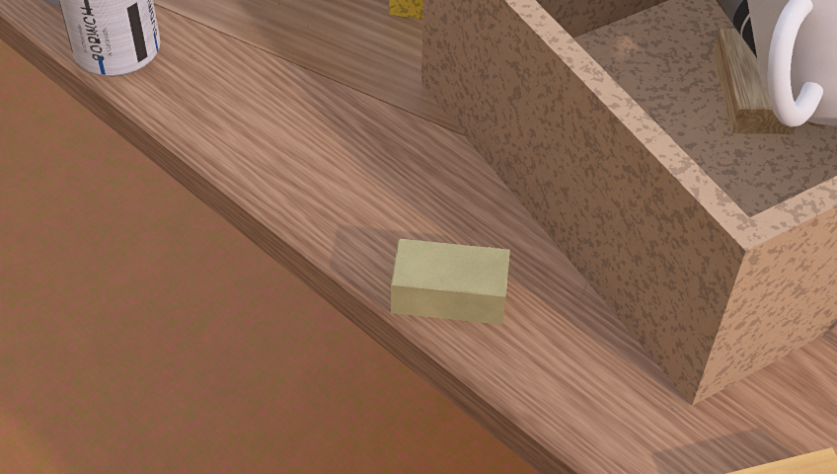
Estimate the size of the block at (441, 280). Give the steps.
Physical size ≈ 5.7 cm
Endpoints: (393, 275), (506, 287)
Size in pixels = √((506 − 393)² + (287 − 275)²) = 114 px
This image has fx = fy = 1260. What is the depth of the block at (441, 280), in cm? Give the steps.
Distance from the camera = focal length × physical size / size in pixels = 1260 × 5.7 / 114 = 63.0 cm
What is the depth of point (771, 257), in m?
0.539
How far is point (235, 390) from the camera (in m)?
1.322
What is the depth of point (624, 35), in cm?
78.2
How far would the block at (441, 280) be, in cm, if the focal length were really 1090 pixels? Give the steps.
Distance from the camera = focal length × physical size / size in pixels = 1090 × 5.7 / 114 = 54.5 cm
